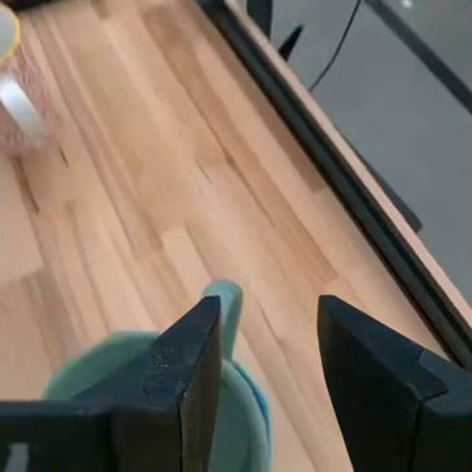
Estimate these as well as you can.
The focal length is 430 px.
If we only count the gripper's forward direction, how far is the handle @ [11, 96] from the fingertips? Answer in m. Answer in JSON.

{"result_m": 0.238}

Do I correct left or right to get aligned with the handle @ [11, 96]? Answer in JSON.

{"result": "left"}

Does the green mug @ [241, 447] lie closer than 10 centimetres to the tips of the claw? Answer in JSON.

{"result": true}

